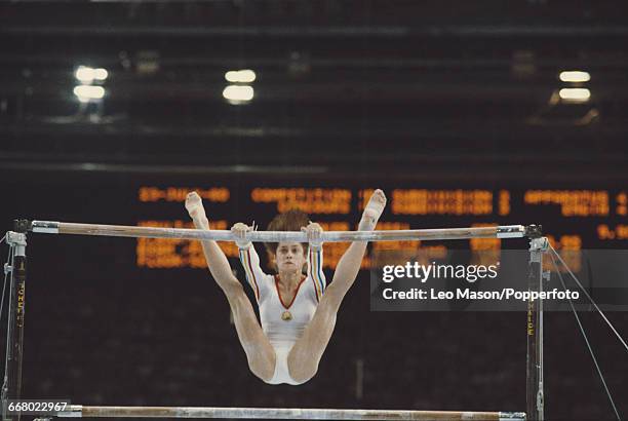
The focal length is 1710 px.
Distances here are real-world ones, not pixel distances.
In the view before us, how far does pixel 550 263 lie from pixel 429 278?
3475 millimetres

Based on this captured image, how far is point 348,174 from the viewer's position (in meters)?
14.9

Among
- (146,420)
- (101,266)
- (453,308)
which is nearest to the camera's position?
(453,308)

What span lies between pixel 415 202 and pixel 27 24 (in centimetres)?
422

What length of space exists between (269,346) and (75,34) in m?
7.06

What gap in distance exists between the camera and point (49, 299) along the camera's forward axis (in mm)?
15555

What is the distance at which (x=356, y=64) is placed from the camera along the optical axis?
1611 centimetres

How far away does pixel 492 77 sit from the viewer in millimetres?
15805

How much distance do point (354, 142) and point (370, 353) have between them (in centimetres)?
195

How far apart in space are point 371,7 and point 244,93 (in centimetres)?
148

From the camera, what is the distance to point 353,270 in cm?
993

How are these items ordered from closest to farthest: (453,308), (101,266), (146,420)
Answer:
(453,308)
(101,266)
(146,420)

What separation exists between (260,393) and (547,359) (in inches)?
106

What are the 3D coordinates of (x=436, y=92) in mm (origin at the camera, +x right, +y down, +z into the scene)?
(1137, -1089, 15891)

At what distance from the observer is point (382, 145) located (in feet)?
51.6

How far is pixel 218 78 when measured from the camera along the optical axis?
634 inches

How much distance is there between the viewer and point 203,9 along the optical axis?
52.6 ft

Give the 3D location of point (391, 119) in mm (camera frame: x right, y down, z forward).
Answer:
(732, -858, 16203)

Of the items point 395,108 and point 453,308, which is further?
point 395,108

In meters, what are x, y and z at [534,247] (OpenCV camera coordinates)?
(1.20, 0.20, 9.35)

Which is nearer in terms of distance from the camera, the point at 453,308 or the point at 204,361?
the point at 453,308

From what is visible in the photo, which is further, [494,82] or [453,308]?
[494,82]

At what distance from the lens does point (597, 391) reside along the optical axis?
15539 mm
